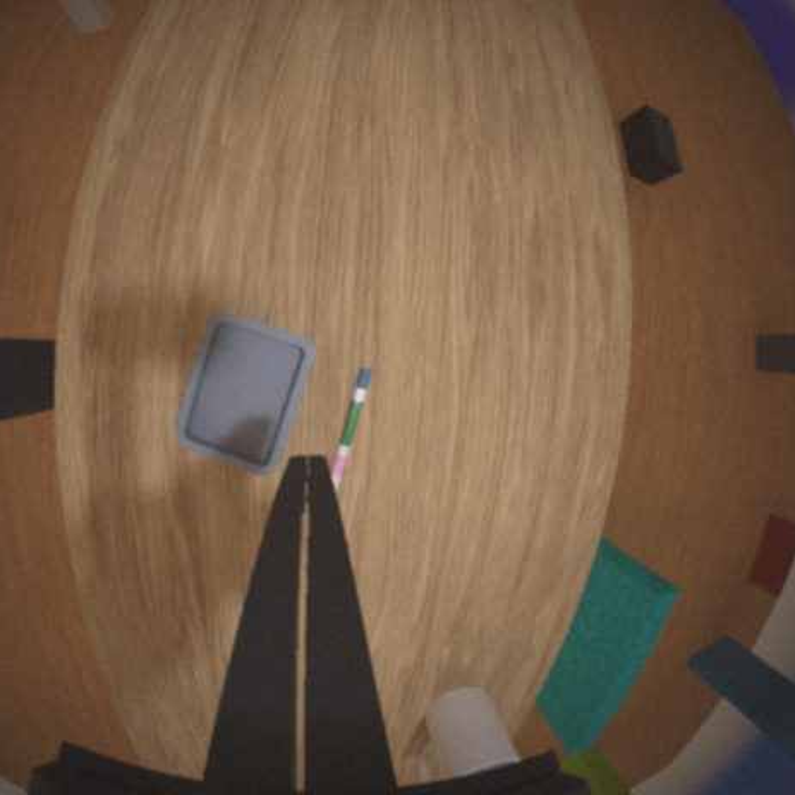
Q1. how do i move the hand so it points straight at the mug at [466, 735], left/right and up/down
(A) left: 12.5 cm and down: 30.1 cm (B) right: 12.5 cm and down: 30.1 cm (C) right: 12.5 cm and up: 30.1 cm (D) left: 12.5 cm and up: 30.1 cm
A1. B

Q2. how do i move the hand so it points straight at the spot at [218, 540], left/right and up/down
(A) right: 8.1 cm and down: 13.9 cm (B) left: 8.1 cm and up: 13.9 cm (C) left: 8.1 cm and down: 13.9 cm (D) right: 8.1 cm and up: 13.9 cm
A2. C

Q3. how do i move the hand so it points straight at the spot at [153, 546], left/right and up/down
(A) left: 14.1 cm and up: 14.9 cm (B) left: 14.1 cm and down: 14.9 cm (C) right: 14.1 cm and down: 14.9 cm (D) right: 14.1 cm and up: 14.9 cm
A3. B

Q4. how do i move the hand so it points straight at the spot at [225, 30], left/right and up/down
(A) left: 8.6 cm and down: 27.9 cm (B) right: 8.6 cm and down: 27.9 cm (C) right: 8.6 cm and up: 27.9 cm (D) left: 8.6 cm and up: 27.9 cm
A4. D

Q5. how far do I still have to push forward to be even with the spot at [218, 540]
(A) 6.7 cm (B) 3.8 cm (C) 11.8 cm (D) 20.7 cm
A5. A

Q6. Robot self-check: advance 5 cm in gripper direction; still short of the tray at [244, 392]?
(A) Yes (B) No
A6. A

